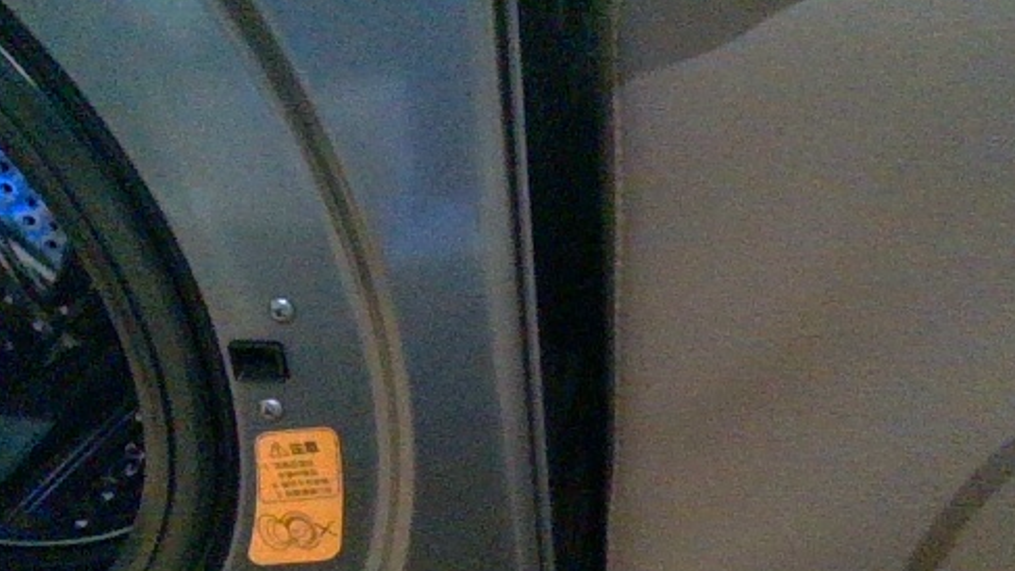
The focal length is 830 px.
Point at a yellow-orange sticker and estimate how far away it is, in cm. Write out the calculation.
Location: (301, 465)
Edge pixels: (257, 497), (342, 497)
Apparent span = 342 - 257 = 85 px
Physical span ~ 3.2 cm
Depth = focal length * physical span / apparent span = 830 * 3.2 / 85 = 31.2 cm
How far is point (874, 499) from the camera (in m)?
0.294
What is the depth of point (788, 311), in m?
0.264
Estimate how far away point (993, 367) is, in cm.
26.6
